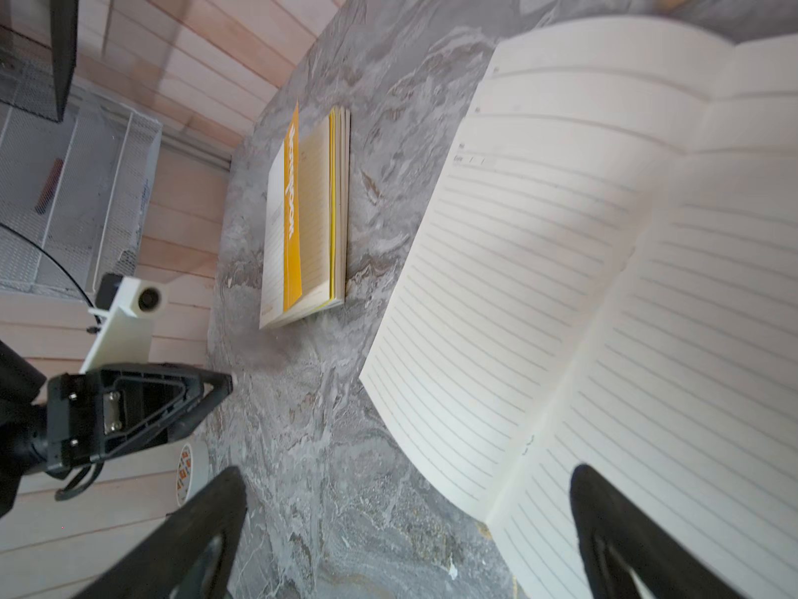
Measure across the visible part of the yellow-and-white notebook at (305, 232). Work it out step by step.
Real size ≈ 21.5 cm
Opposite edges: (301, 318), (311, 127)
Size in pixels = √((311 − 301)² + (318 − 127)²) = 191 px
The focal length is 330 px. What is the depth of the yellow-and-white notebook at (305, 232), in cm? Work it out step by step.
Distance from the camera = focal length × real size ÷ size in pixels = 330 × 21.5 ÷ 191 = 37.1 cm
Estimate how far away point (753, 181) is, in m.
0.136
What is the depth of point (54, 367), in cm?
56.4
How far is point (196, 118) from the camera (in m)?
0.729
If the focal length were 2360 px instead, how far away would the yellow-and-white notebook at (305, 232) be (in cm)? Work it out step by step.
Distance from the camera = focal length × real size ÷ size in pixels = 2360 × 21.5 ÷ 191 = 265.7 cm
